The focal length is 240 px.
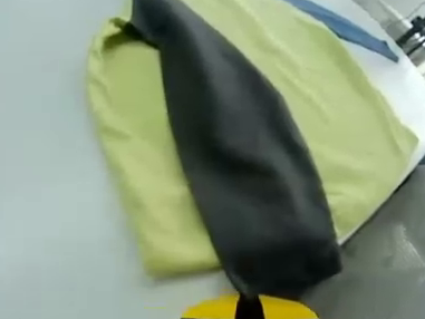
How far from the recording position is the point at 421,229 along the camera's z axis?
177mm

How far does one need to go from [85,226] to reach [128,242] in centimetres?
2.7

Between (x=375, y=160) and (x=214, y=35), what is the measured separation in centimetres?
19.7

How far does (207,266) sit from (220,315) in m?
0.04

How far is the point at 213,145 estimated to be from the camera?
0.14 meters

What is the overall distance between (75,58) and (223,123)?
14.1 centimetres

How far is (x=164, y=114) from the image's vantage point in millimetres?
156

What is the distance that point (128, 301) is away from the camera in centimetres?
10.0

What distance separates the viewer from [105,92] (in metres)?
0.15

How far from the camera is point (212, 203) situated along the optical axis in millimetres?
129

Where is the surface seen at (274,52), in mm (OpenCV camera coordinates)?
(62, -115, 228)

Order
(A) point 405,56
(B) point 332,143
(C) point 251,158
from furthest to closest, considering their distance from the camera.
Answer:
(A) point 405,56
(B) point 332,143
(C) point 251,158

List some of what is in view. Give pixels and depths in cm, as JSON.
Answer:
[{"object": "dark grey sleeve", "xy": [238, 158], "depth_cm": 14.4}]

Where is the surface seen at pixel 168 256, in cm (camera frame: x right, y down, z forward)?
(-2.3, 4.7, 11.0)

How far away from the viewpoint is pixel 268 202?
0.13 meters

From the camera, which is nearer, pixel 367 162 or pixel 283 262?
pixel 283 262

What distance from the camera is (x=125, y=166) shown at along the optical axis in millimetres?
128

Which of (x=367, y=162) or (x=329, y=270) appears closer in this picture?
(x=329, y=270)
